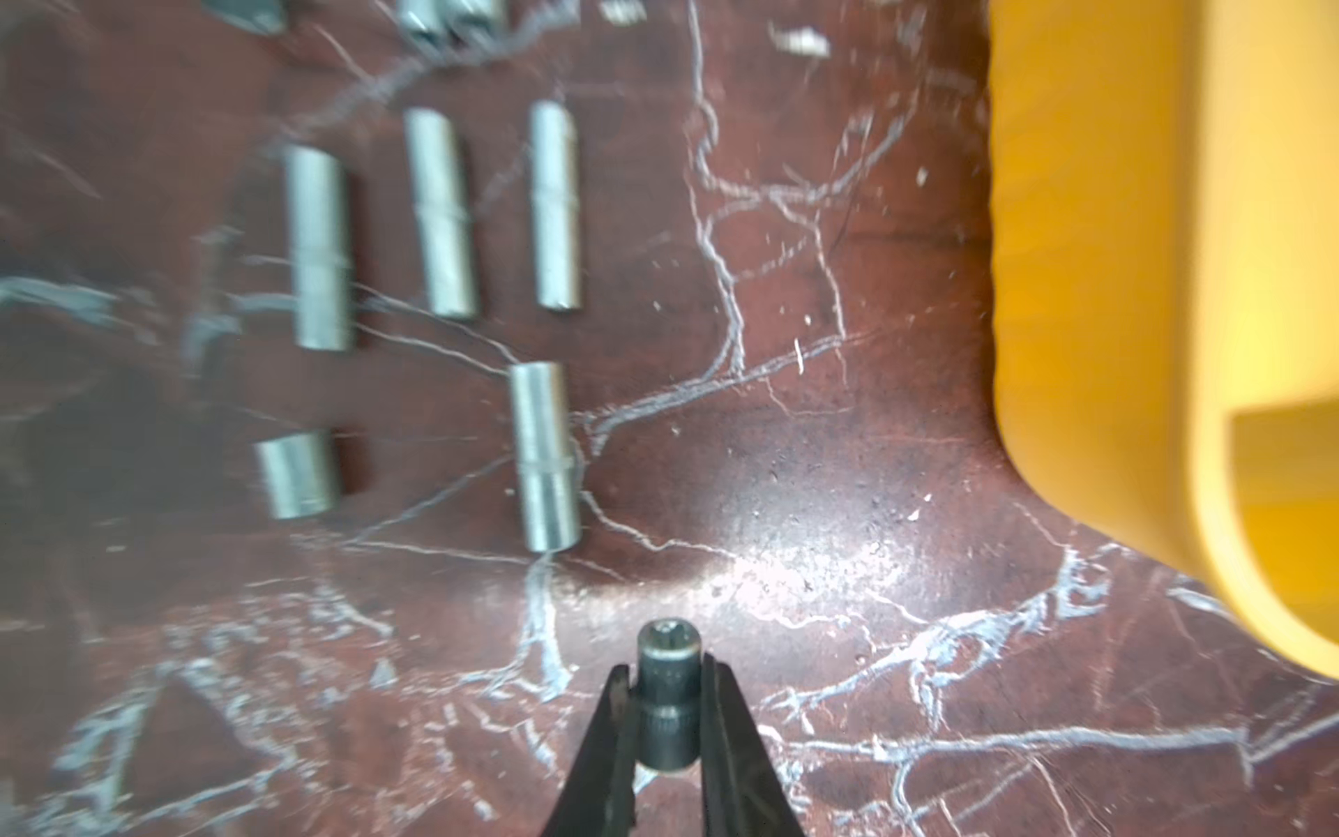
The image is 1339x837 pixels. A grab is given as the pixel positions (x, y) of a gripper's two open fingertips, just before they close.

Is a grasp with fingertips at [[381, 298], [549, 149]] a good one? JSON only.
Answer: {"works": false, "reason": "blocked"}

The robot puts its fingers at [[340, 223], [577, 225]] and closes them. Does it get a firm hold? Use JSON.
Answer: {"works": false, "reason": "blocked"}

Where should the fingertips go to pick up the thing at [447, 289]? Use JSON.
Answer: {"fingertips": [[452, 101], [459, 341]]}

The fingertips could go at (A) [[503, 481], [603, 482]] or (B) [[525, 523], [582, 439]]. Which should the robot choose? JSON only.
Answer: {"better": "A", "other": "too_narrow"}

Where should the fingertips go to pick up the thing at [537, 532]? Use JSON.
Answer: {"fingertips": [[483, 458], [613, 445]]}

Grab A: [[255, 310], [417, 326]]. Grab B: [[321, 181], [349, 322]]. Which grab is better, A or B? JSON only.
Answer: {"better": "A", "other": "too_narrow"}

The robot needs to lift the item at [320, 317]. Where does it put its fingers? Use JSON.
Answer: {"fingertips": [[272, 253], [399, 262]]}

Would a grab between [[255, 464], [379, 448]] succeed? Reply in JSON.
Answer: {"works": true}

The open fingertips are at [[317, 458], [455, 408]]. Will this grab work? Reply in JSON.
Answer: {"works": false, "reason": "finger_hits_object"}

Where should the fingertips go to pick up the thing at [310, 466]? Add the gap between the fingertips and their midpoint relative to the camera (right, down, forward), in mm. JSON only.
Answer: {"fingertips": [[256, 476], [381, 458]], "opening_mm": 34, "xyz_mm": [-97, 13, 130]}

